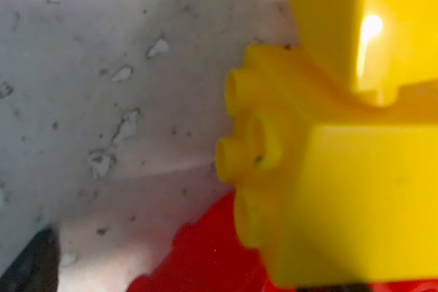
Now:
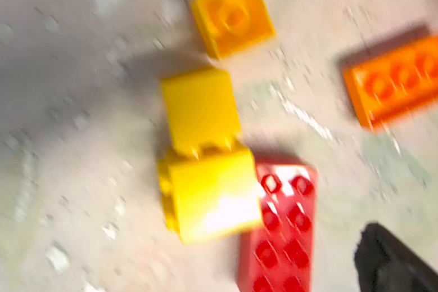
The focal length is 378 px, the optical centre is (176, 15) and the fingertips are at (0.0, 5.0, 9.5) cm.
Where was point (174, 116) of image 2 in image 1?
out of view
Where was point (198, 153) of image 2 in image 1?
[387, 98]
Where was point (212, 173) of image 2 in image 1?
[412, 161]
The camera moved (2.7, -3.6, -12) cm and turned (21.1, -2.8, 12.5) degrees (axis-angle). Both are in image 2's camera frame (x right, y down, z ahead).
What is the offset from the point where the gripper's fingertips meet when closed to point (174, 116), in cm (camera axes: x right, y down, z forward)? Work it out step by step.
In image 1: out of view, so can't triangulate
Estimated depth ≈ 16.9 cm
Right of the camera ≈ -0.1 cm
Down from the camera ≈ 4.2 cm
Offset = (right, down, depth) − fingertips = (-0.1, 4.2, 16.9) − (0.0, 5.0, 9.5) = (-0.1, -0.8, 7.4) cm
If I closed now, would that point be between the fingertips? no
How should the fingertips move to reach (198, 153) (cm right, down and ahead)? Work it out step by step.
In image 1: (387, 98)
Lens distortion: small
Without the rotation = (387, 98) rotated by (-21.1, 2.8, -12.5) degrees = (477, 206)
Parallax in x = 477 − 198 = 279 px
Pixels from centre = 477 − 176 = 301 px
Depth = (focal length × move right − pixels from centre × move ahead) / parallax = (378 × 2.7 − 301 × (-12)) / 279 = (1020.6 − (-3612)) / 279 = 4632.6 / 279 = 16.6 cm
Right of the camera ≈ 0.9 cm
Down from the camera ≈ 5.6 cm
Offset = (right, down, depth) − fingertips = (0.9, 5.6, 16.6) − (0.0, 5.0, 9.5) = (0.9, 0.6, 7.1) cm
If I closed now, would that point be between the fingertips? no
